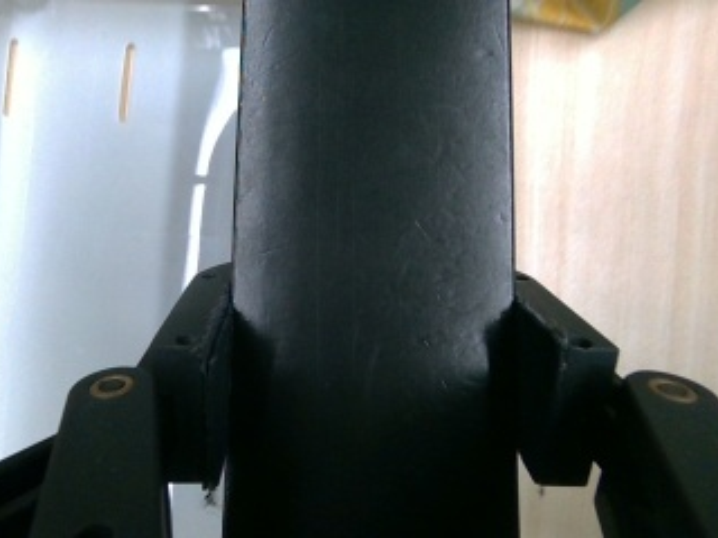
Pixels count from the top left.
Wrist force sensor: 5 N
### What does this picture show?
A long, scuffed black object fills the middle of the view between two black gripper fingers, with a pale slotted tray on the left and a light wood-grain surface on the right.

### At what distance from the camera does the tray @ (x=66, y=202) appear? Reply in plain English.
Roughly 20.6 cm.

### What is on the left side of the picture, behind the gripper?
It is a pale, shiny tray or container with narrow slots in it.

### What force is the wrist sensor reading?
The wrist force sensor reads 5 N.

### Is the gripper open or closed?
The fingers are spread wide apart, with something between them, so it isn't fully closed.

